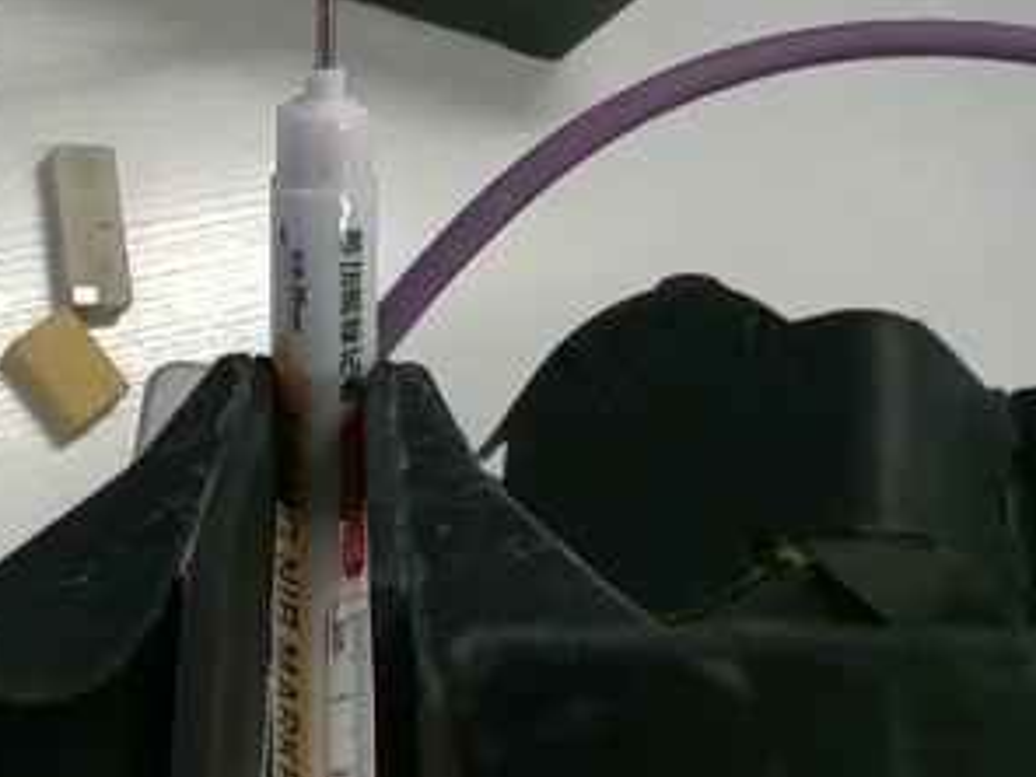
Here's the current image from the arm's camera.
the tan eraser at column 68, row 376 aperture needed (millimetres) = 25
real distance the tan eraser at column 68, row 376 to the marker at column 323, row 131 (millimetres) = 282
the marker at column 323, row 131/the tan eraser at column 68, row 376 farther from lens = tan eraser
